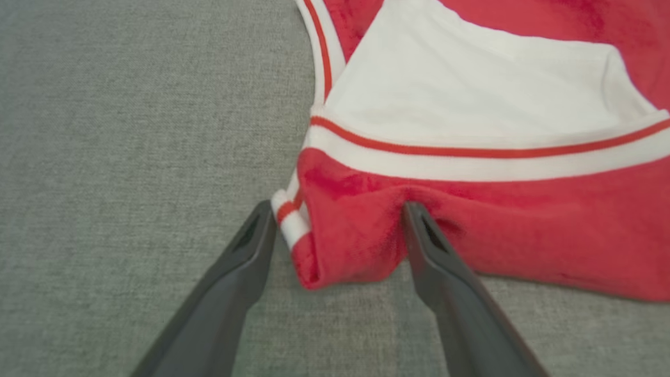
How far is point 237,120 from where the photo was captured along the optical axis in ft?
0.44

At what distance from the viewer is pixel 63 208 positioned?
4.30 inches

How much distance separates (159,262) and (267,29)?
0.436 feet

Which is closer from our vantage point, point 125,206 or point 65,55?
point 125,206

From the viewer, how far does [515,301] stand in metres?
0.11

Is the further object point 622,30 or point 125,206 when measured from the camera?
point 622,30

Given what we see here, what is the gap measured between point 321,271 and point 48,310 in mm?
88

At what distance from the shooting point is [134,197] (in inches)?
4.44

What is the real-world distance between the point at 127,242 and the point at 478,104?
14.9 cm

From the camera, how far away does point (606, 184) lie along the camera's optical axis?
12.2 cm

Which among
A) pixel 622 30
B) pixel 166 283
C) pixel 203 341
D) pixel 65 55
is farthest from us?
pixel 622 30

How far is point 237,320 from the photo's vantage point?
0.238 feet

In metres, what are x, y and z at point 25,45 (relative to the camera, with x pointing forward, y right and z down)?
(0.156, -0.166, -0.077)

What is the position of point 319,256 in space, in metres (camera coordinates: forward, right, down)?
(0.093, -0.005, 0.020)

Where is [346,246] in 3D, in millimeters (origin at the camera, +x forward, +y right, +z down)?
(96, 4, 18)

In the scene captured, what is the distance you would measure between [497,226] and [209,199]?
0.10m

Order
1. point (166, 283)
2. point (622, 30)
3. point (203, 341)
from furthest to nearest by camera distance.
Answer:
point (622, 30)
point (166, 283)
point (203, 341)

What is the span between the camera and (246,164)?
12.3 cm

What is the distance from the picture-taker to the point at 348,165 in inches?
4.52

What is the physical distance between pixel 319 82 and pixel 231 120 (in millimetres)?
44

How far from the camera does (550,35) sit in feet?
0.57

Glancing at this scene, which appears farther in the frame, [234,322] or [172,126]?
[172,126]
